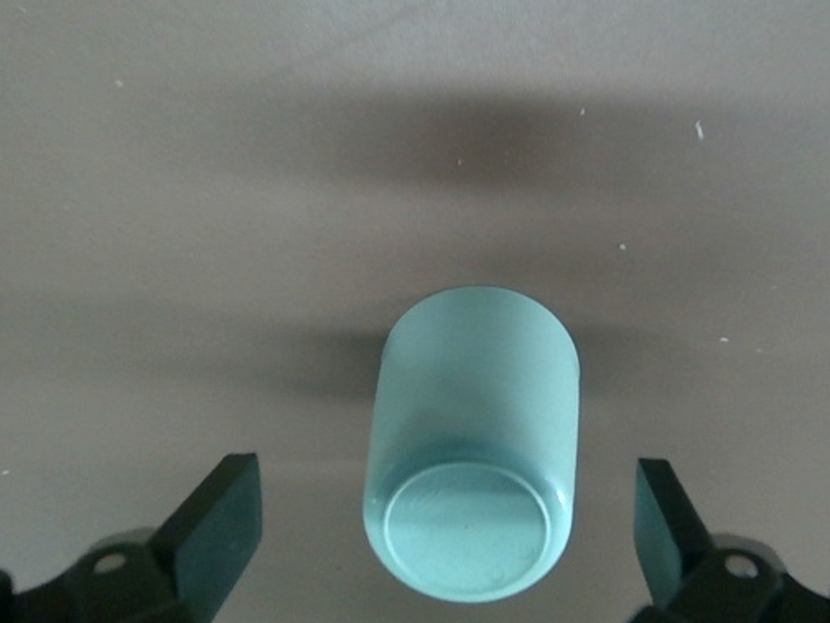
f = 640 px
what move, relative to the hand itself, reaches the pale mint green cup
Tell me briefly.
It needs 0.005 m to the right, 0.010 m up and 0.010 m back.
